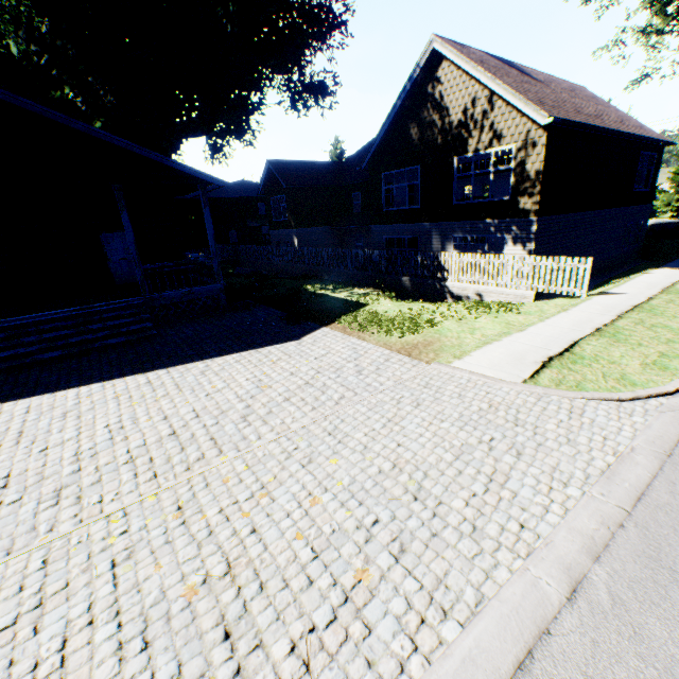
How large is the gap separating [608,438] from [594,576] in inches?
88.8

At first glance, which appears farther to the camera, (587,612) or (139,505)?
(139,505)

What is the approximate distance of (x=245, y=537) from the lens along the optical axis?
345 cm

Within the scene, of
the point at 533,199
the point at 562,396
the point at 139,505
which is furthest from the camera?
the point at 533,199

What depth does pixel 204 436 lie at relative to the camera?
5281mm

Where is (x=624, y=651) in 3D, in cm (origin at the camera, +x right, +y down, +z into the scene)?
(200, 219, 238)

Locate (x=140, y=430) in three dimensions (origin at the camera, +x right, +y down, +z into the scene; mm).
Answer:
(-3273, 1492, 5586)

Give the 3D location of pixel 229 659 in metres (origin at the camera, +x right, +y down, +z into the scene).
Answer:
(-0.80, 2.32, 2.47)

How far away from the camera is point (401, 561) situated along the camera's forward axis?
10.1 feet

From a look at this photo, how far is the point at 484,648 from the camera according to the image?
8.07ft

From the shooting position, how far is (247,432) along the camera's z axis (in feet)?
17.4

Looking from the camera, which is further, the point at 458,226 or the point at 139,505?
the point at 458,226

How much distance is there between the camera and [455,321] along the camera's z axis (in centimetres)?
978

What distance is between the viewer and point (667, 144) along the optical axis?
20.1 m

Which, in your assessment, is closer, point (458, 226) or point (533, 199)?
point (533, 199)

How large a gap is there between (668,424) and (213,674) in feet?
19.8

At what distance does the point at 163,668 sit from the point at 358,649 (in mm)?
1401

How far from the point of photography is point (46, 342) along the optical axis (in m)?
10.9

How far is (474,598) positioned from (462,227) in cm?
1654

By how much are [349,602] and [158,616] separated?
1570 millimetres

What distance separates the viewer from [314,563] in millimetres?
3102

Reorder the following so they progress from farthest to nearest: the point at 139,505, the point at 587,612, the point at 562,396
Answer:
the point at 562,396 > the point at 139,505 > the point at 587,612

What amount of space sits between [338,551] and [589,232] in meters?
20.4
